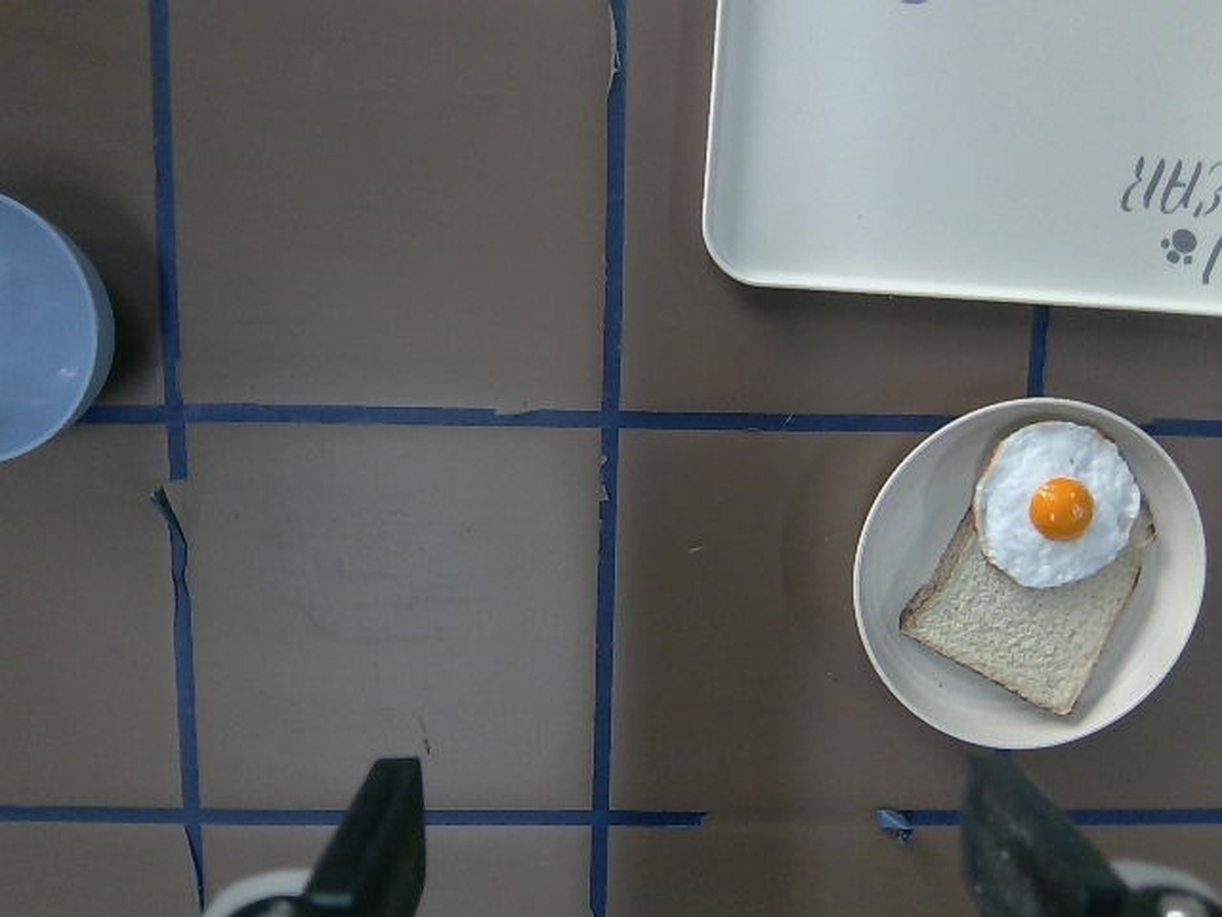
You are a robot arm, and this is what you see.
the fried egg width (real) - 8.9 cm
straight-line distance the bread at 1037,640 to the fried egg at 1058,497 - 8.5 cm
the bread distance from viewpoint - 49.9 cm
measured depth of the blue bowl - 47.2 cm
